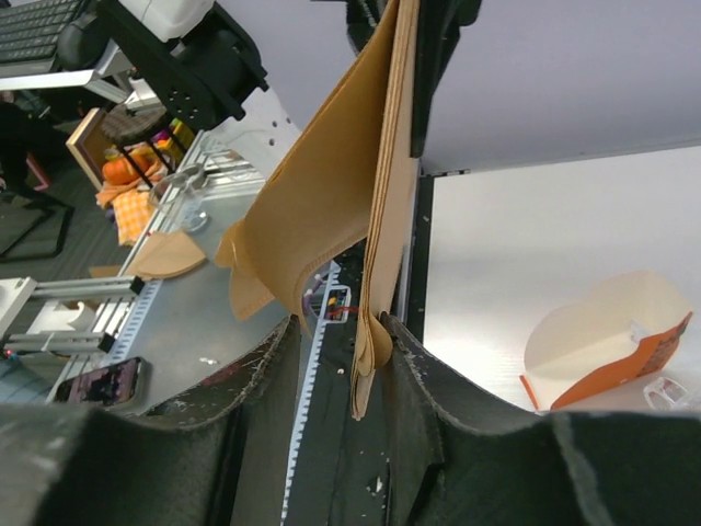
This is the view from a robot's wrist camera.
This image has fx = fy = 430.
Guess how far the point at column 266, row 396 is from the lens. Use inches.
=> 3.2
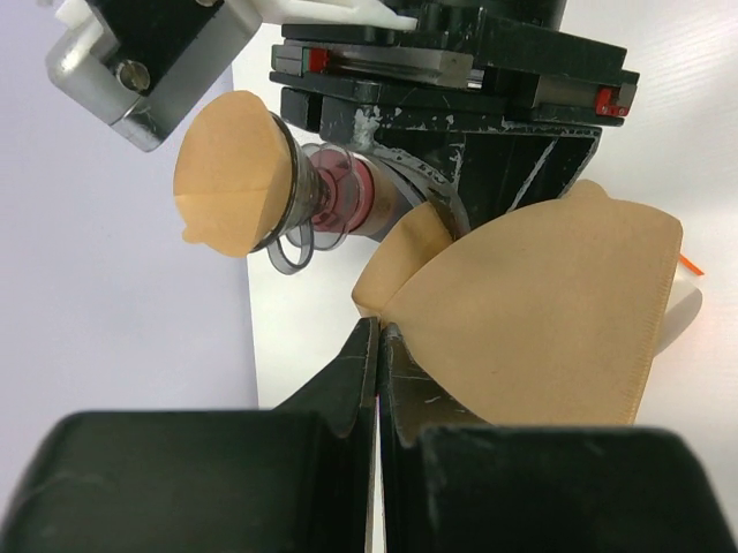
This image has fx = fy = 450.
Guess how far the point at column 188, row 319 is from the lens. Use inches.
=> 23.6
